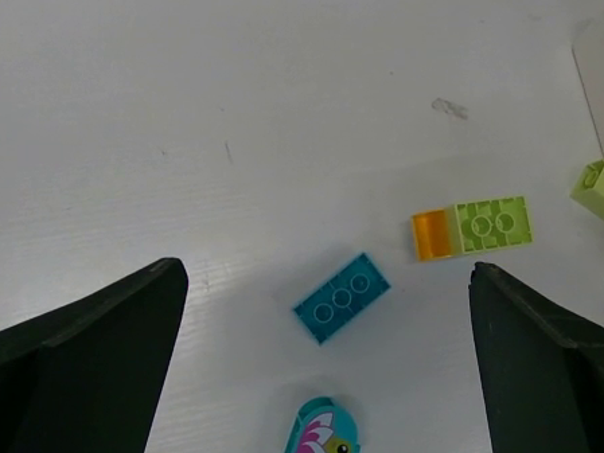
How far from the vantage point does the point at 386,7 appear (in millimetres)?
411

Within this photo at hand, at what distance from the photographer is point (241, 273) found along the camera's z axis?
0.37 meters

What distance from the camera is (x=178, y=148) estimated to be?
381 mm

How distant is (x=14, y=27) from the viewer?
38.2cm

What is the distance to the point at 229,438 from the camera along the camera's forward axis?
14.14 inches

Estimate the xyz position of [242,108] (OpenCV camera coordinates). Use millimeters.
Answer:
(-43, -87, 390)

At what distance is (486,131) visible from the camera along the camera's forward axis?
0.41 metres

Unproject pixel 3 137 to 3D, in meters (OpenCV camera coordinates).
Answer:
(-0.203, -0.061, 0.372)

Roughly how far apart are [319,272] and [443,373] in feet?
0.38

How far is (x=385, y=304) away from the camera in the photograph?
0.38m

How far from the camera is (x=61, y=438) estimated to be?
0.09 metres

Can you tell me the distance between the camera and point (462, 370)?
0.38 m

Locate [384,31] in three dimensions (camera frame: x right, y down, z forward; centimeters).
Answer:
(6.5, -15.4, 40.8)

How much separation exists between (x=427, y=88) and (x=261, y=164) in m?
0.14

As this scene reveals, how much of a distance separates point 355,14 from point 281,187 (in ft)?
0.50

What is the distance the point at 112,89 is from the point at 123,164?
0.06 m

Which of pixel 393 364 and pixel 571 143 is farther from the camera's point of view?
pixel 571 143

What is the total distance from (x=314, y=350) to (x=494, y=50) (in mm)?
276

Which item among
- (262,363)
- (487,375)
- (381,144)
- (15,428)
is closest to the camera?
(15,428)

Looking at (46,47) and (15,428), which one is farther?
(46,47)

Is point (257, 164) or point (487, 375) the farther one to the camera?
point (257, 164)

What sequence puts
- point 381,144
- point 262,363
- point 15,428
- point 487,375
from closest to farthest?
point 15,428
point 487,375
point 262,363
point 381,144

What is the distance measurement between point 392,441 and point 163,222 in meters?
0.22
